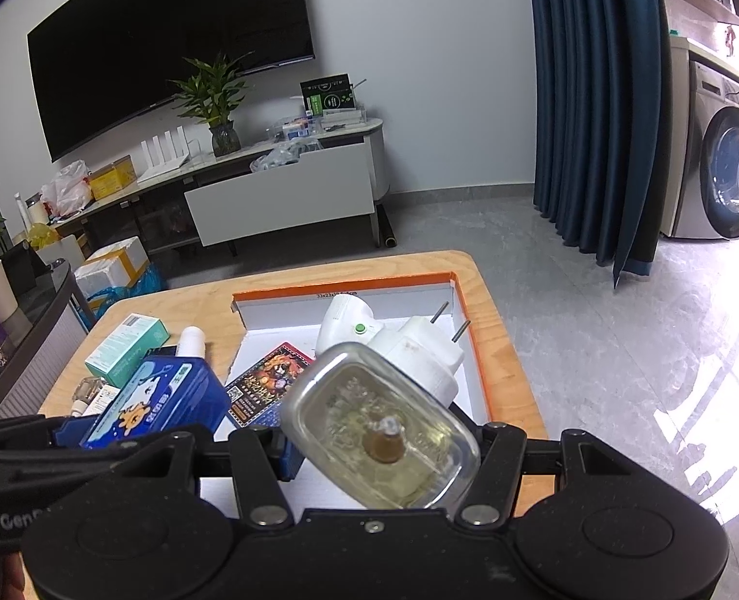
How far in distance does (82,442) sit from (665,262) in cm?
157.6

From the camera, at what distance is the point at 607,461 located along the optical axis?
6.8cm

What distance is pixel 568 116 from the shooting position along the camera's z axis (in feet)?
3.305

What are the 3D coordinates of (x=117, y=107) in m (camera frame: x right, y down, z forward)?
(-1.095, -0.862, 1.132)

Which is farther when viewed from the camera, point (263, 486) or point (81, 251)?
point (81, 251)

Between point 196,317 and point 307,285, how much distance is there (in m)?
0.182

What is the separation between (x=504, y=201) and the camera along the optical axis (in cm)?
155.2

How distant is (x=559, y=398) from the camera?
0.681 metres

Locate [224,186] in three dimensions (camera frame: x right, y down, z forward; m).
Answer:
(-0.453, -0.364, 1.042)

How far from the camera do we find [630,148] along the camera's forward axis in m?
0.796

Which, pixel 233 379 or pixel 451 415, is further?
pixel 233 379

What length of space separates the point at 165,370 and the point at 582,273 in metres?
1.191

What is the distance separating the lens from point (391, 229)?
1.432 metres

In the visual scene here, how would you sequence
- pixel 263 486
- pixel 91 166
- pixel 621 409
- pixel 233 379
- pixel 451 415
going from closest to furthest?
1. pixel 263 486
2. pixel 451 415
3. pixel 233 379
4. pixel 621 409
5. pixel 91 166

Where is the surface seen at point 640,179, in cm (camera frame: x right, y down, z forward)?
(72.7, -34.2, 74.0)

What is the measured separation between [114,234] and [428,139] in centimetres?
137.1

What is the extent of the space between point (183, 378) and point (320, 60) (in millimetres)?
1451

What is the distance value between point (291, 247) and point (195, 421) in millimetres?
1322

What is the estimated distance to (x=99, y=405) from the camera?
28.1 centimetres

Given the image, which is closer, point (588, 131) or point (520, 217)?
point (588, 131)

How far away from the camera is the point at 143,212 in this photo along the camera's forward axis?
1.192m

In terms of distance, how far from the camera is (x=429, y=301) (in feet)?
1.138

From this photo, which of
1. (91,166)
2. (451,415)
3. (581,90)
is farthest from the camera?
(91,166)
